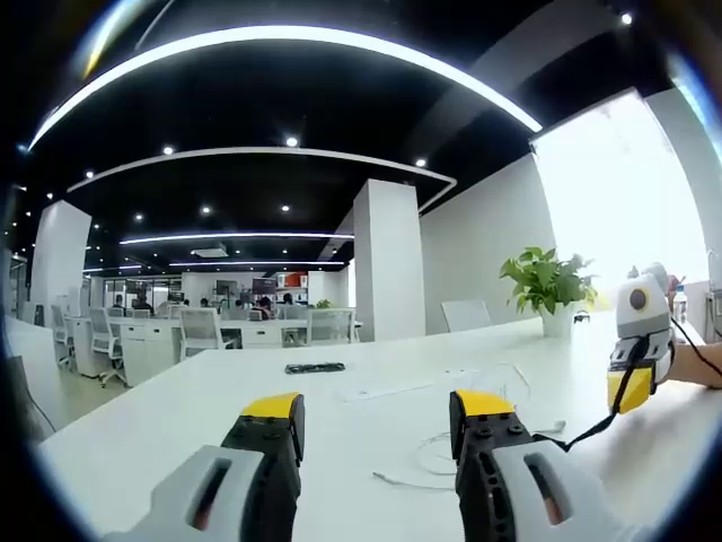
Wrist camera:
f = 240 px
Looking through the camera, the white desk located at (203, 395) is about 11.1 inches away.
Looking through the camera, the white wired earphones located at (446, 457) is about 7.1 inches away.
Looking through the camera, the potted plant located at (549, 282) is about 26.3 inches away.
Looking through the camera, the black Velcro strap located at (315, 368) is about 20.4 inches away.
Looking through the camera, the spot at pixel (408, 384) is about 15.6 inches away.
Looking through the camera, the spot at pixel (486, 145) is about 88.6 inches away.
